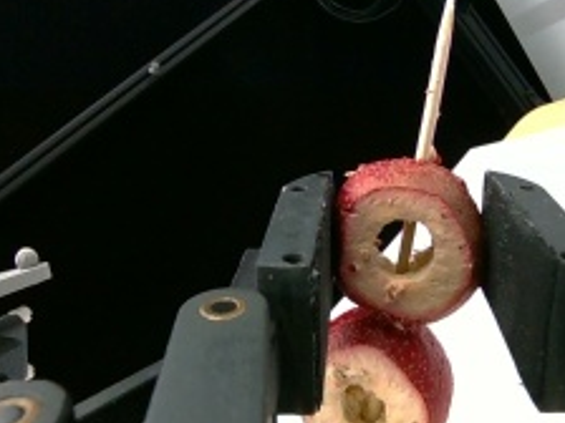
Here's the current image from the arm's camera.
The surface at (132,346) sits 120 centimeters from the camera.
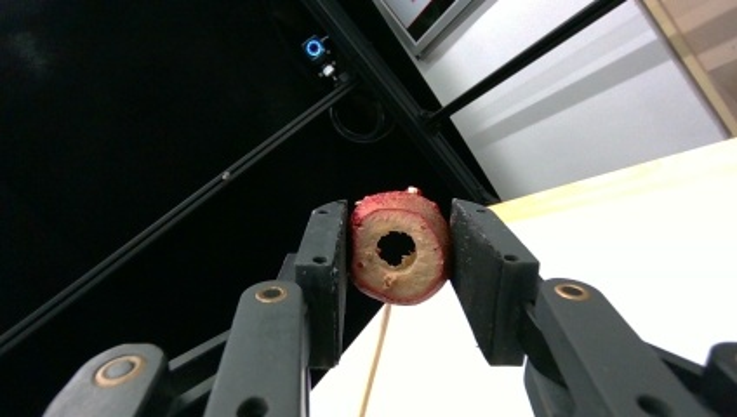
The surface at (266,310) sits 6 centimeters from the camera.
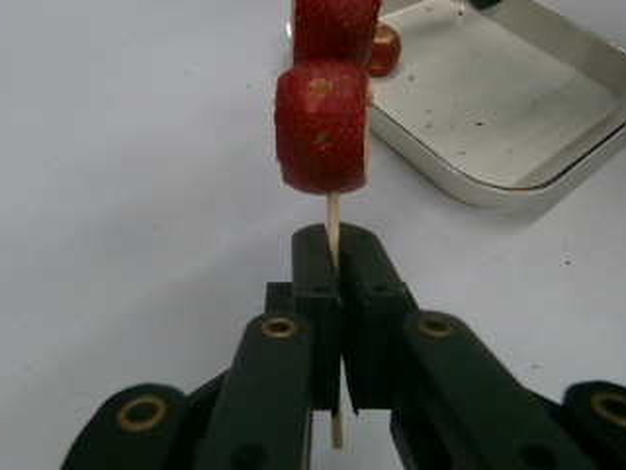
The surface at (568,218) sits 19 centimeters from the camera.
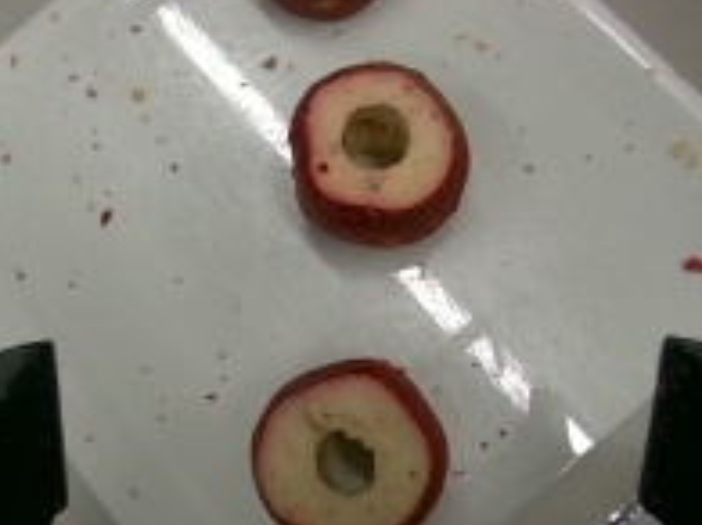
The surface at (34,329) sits 14 centimeters from the camera.
